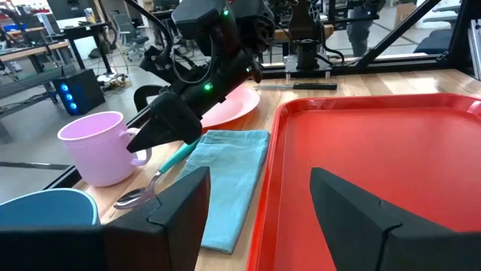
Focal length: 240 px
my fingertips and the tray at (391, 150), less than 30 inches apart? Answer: Yep
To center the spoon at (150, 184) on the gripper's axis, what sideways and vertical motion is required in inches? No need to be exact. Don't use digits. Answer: Left by six inches and down by five inches
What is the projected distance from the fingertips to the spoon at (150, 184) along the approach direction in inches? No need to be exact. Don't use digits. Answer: Eight inches
